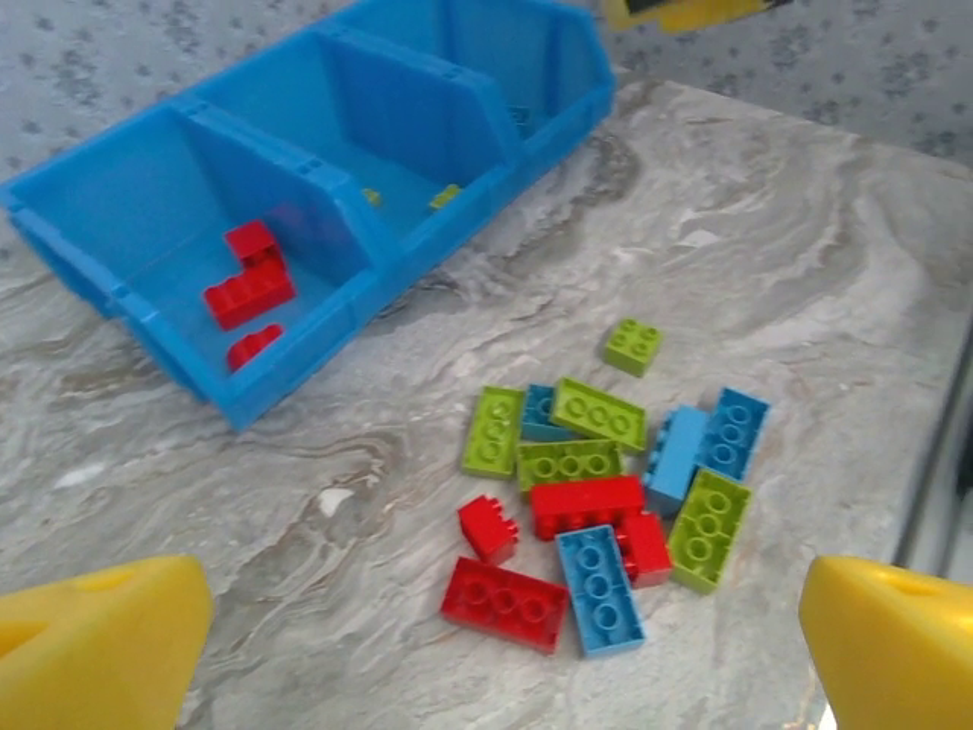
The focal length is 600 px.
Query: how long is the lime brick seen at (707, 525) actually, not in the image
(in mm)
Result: Estimated 68 mm.
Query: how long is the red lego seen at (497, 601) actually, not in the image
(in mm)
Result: Estimated 64 mm.
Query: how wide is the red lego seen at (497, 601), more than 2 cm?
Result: Yes.
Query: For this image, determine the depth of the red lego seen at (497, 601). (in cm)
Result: The red lego seen at (497, 601) sits about 32.1 cm away.
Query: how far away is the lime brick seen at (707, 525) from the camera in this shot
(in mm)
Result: Close to 344 mm.
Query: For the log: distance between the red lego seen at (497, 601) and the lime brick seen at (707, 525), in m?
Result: It's about 0.129 m.
